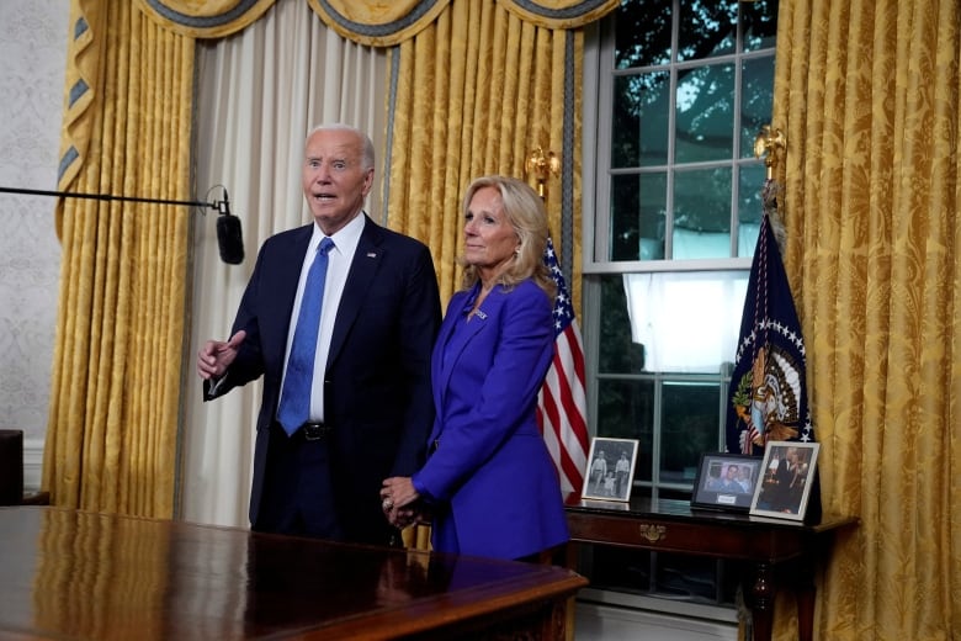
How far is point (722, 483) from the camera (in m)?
3.926
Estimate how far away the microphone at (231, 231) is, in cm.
525.0
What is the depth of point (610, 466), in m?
4.176
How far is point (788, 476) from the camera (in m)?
3.758
